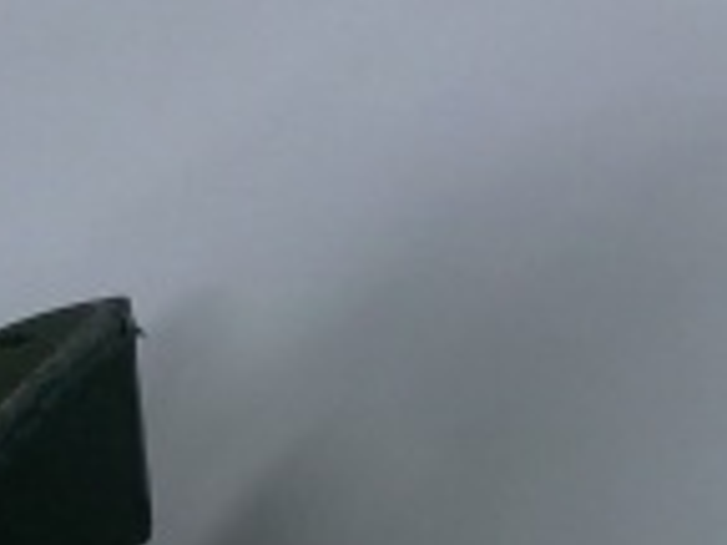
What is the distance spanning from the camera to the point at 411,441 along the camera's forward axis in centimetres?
11.8

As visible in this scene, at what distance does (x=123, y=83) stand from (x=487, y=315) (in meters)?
0.06

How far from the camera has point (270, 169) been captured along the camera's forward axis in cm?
13.5

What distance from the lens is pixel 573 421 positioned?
11.6 cm

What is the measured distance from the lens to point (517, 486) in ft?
0.38

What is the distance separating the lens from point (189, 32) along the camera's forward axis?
0.14 m

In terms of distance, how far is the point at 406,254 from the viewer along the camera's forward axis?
128 millimetres

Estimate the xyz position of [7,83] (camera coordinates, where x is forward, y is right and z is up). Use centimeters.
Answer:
(14.4, -4.4, 2.4)

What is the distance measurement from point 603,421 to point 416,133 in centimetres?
4.2

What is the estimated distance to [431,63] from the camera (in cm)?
13.8

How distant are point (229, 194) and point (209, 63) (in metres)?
0.02

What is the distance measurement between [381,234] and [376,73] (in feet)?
0.07

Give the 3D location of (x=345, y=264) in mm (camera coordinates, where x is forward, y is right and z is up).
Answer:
(128, -2, 1)

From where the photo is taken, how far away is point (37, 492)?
0.256 ft

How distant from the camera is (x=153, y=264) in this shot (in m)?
0.13

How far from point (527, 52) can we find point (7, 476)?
0.09m

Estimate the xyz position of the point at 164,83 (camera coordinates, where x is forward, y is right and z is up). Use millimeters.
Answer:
(141, -24, 24)

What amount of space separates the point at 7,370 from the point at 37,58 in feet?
0.24
